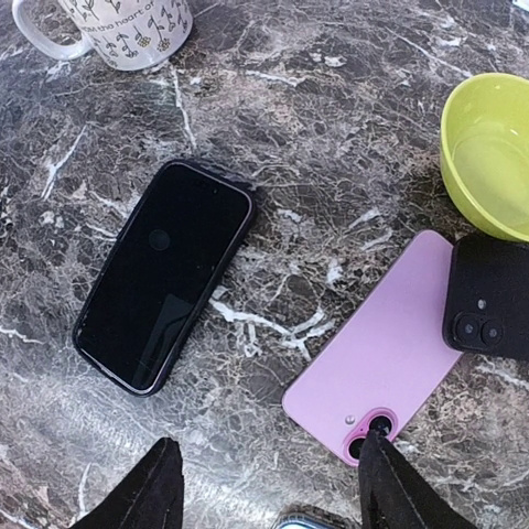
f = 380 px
distance, fingertips to the purple phone case located at (387, 358) (centimetres) = 14
distance, fingertips to the small black case located at (519, 303) (centimetres) = 19
distance, fingertips to the green bowl located at (517, 159) (centimetres) = 25
